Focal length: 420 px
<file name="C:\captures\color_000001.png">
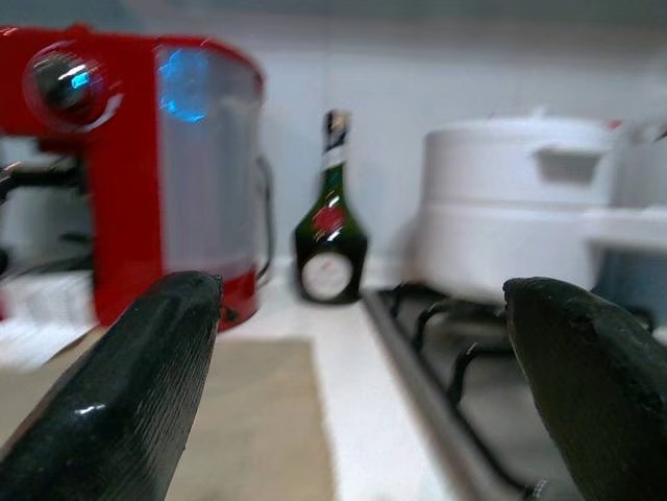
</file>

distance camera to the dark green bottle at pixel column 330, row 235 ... 20.2 in
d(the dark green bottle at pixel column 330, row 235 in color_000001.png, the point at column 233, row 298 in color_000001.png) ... 5.6 in
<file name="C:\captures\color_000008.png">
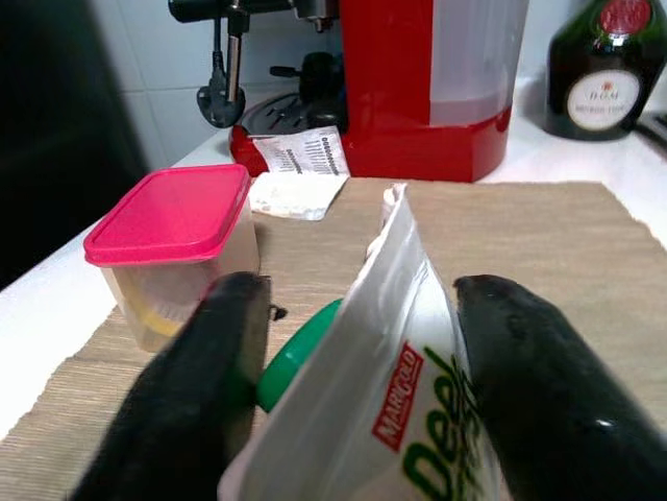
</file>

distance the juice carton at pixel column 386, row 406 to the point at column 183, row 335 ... 1.4 in
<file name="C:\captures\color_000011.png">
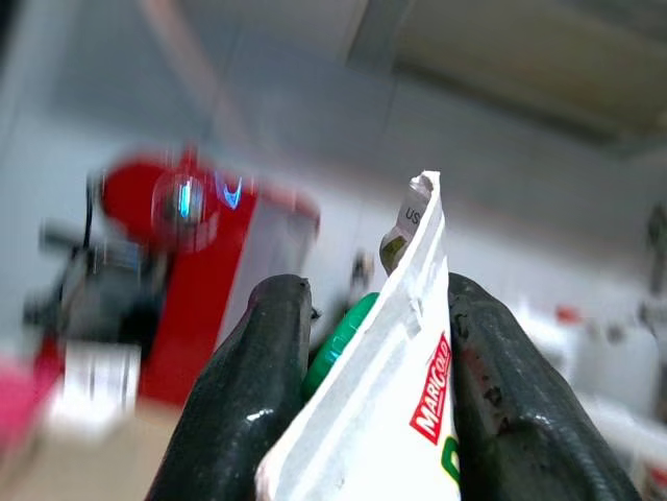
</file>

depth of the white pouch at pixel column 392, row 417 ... 2.4 in
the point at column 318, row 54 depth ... 30.3 in
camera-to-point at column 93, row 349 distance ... 18.2 in
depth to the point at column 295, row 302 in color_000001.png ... 21.1 in
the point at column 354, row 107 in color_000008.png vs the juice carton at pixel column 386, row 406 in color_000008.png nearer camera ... the juice carton at pixel column 386, row 406 in color_000008.png
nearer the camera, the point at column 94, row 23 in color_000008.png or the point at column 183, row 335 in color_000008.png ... the point at column 183, row 335 in color_000008.png
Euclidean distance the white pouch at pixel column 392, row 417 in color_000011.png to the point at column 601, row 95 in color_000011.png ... 36.5 in
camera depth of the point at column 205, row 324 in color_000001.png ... 3.3 in
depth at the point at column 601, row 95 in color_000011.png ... 30.7 in
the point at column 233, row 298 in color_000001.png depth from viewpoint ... 17.2 in
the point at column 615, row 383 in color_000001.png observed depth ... 2.5 in
